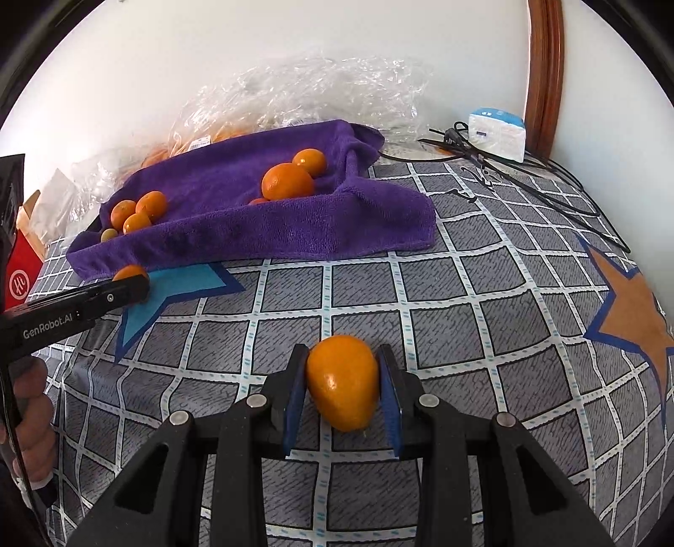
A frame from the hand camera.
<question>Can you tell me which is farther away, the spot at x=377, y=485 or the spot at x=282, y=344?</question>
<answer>The spot at x=282, y=344.</answer>
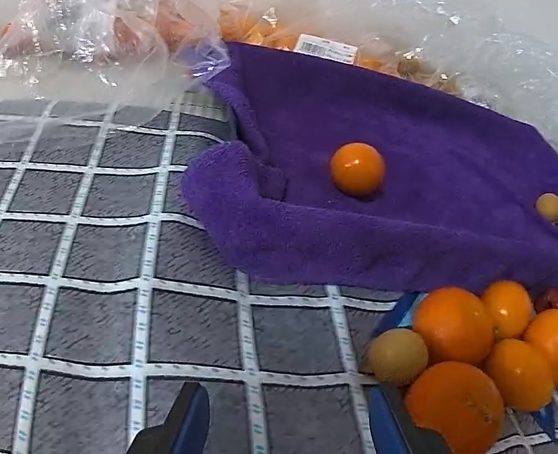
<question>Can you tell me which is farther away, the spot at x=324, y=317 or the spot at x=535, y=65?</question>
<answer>The spot at x=535, y=65.</answer>
